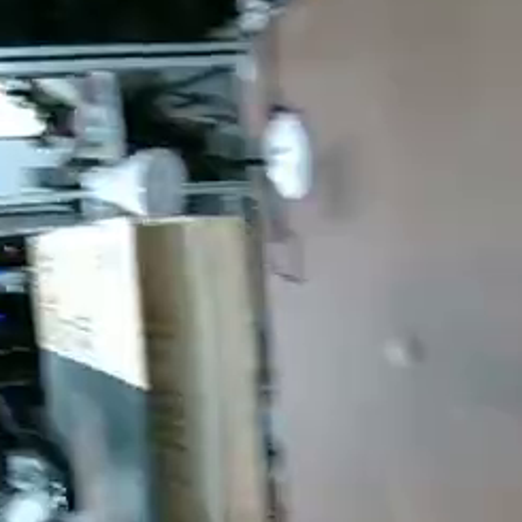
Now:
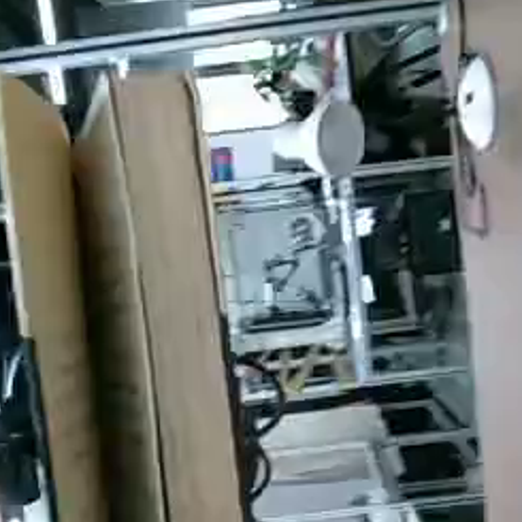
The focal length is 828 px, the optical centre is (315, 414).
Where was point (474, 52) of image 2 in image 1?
[288, 107]
